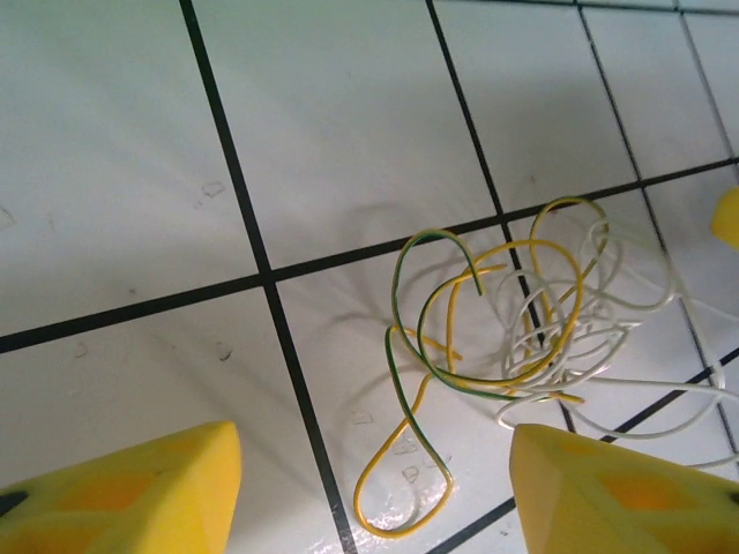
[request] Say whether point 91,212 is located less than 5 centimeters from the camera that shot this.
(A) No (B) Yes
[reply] A
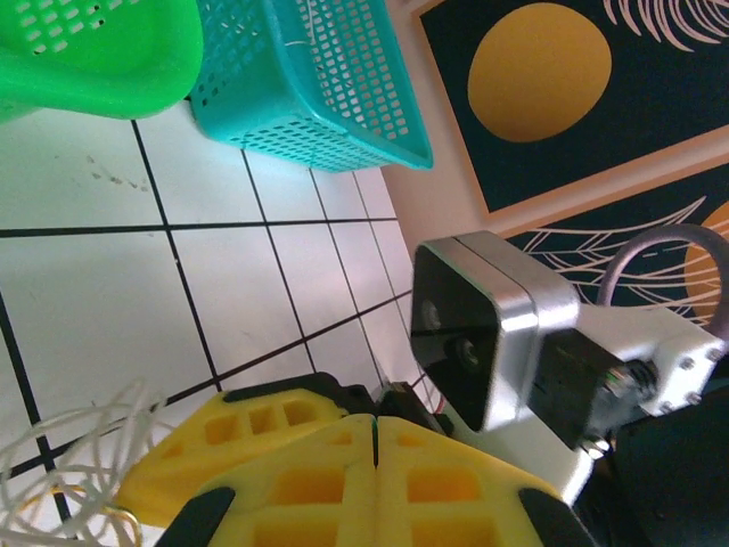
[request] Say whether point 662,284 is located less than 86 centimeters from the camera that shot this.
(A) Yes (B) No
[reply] A
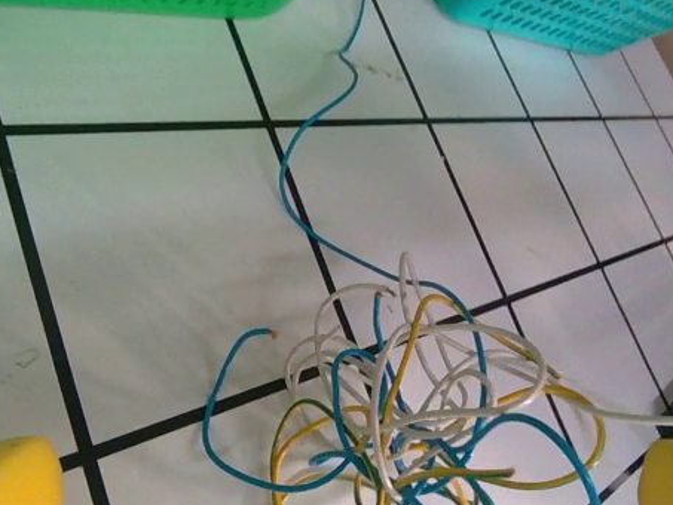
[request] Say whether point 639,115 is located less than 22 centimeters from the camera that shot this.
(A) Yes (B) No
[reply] B
